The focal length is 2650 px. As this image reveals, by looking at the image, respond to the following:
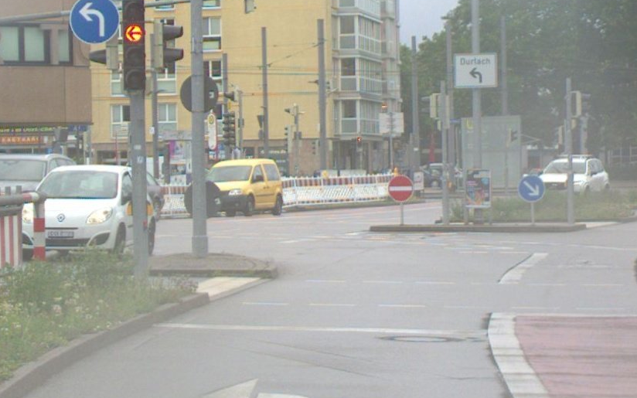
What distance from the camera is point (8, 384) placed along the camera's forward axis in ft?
52.1

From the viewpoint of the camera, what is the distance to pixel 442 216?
59.4 metres

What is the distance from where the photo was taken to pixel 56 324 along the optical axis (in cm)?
1962

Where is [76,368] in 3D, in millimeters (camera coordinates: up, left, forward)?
(-1158, 1661, 18167)

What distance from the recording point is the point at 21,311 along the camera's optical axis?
64.1 feet

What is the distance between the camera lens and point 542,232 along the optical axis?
193 feet

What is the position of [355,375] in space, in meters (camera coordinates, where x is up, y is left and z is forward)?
(-1.23, -0.26, 18.66)

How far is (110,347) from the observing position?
20.1 metres

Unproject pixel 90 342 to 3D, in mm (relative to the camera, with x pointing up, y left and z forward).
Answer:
(-1066, 1697, 19676)

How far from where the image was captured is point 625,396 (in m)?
17.5

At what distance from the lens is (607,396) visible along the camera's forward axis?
17535 mm

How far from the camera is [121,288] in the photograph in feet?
81.4
